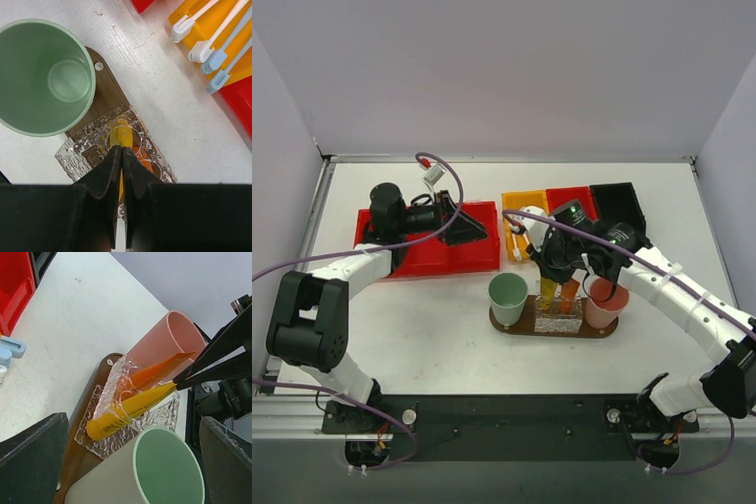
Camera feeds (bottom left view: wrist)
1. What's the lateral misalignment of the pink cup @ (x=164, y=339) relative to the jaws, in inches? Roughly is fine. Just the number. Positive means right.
1
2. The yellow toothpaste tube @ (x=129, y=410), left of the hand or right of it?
left
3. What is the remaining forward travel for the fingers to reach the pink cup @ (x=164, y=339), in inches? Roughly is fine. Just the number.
8
